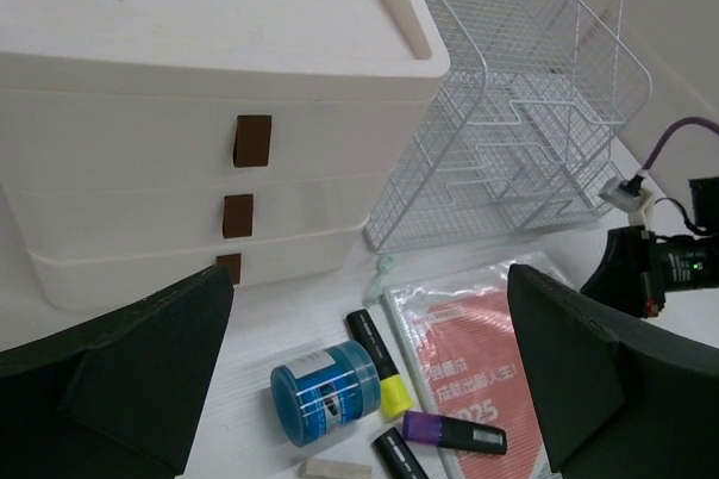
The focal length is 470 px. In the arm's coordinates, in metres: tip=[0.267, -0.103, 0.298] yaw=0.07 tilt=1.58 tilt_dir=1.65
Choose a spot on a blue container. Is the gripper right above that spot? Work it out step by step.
Blue container: at (329, 389)
Where the gripper would land: (247, 469)
Gap right in the image ~ 0.045 m
Gap up in the image ~ 0.047 m
Image right, in the arm's axes = (cos(yaw), sin(yaw)) = (cos(0.07), sin(0.07)) = (0.998, 0.070)
Image up, in the arm's axes = (-sin(yaw), cos(yaw)) = (-0.070, 0.998)
Move = gap right * image right + gap up * image up = 0.045 * (0.998, 0.070) + 0.047 * (-0.070, 0.998) = (0.042, 0.050) m
New position = tip + move = (0.267, -0.103) + (0.042, 0.050) = (0.309, -0.053) m
Length of the move = sqrt(0.042**2 + 0.050**2) = 0.065 m
Lined up (within 0.02 m)? 0.065 >= 0.02, so no
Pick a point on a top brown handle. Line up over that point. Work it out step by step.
Top brown handle: at (255, 128)
Where the gripper would land: (247, 469)
Gap right in the image ~ -0.049 m
Gap up in the image ~ 0.137 m
Image right, in the arm's axes = (cos(yaw), sin(yaw)) = (cos(0.07), sin(0.07)) = (0.998, 0.070)
Image up, in the arm's axes = (-sin(yaw), cos(yaw)) = (-0.070, 0.998)
Move = gap right * image right + gap up * image up = -0.049 * (0.998, 0.070) + 0.137 * (-0.070, 0.998) = (-0.058, 0.133) m
New position = tip + move = (0.267, -0.103) + (-0.058, 0.133) = (0.209, 0.030) m
Length of the move = sqrt((-0.058)**2 + 0.133**2) = 0.145 m
Lined up before moving (within 0.02 m)? 0.145 >= 0.02, so no
